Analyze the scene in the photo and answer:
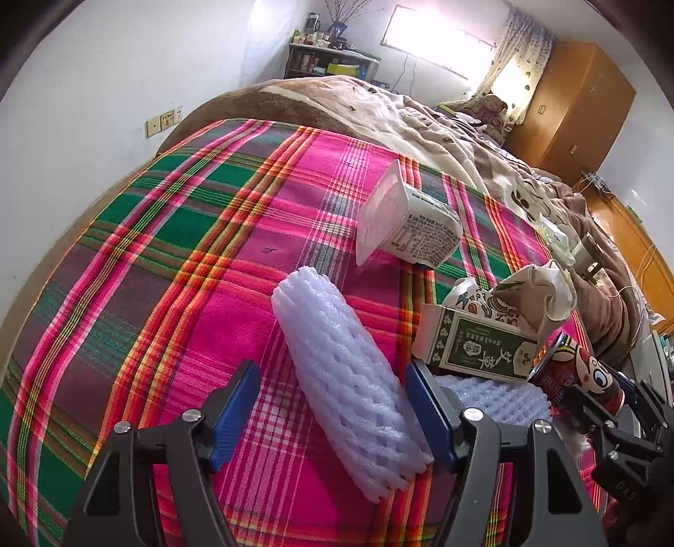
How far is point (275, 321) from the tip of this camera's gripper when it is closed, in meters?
0.04

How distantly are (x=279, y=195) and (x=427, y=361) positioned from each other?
0.17 metres

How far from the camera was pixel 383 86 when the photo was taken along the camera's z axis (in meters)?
1.80

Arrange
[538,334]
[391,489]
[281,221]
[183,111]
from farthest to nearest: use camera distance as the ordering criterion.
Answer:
[183,111] → [281,221] → [538,334] → [391,489]

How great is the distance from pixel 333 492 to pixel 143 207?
0.751ft

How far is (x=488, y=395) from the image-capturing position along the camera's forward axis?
10.8cm

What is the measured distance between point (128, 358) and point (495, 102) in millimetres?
2752

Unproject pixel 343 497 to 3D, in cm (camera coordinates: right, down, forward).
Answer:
(0.4, 9.3, 9.3)

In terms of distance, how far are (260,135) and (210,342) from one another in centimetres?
25.7

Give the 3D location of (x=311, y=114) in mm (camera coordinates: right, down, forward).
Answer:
(-47, -359, 420)

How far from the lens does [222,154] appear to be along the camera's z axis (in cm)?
21.7

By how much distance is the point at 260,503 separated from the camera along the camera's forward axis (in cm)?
8.2

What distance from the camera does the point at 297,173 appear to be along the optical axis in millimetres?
225

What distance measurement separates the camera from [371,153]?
0.29m

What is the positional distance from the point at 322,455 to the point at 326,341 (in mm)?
54

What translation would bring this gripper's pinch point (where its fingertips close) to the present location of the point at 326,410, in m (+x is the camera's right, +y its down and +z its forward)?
(-0.003, 0.012, -0.031)

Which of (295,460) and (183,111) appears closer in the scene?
(295,460)

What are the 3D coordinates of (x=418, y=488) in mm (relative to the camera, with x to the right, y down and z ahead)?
(43, 99, 101)

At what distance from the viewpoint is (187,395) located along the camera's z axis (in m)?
0.10

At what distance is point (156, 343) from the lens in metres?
0.11

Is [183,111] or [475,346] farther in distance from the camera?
[183,111]

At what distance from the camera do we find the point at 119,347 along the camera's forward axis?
3.94 inches

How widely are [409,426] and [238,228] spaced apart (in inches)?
6.23

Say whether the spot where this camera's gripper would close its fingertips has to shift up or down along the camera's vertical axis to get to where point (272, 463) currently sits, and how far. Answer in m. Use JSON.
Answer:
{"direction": "down", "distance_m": 0.039}

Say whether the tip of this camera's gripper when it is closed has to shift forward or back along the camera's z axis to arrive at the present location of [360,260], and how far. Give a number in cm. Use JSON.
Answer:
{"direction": "forward", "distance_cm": 4.4}

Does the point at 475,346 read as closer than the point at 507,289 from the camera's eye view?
Yes

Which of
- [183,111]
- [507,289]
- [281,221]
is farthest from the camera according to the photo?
[183,111]
